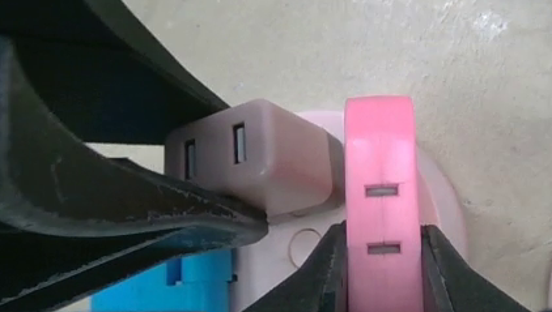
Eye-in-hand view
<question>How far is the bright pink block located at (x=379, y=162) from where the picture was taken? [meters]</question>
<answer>0.125 meters.</answer>
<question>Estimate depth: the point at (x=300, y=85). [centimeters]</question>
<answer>24.7 centimeters.</answer>
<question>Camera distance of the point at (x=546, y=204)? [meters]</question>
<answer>0.186 meters.</answer>
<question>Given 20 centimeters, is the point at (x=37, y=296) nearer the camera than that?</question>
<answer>Yes.</answer>
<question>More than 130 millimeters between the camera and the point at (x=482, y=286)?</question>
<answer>No.</answer>
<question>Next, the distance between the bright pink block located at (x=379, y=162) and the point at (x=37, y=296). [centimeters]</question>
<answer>8.9 centimeters.</answer>
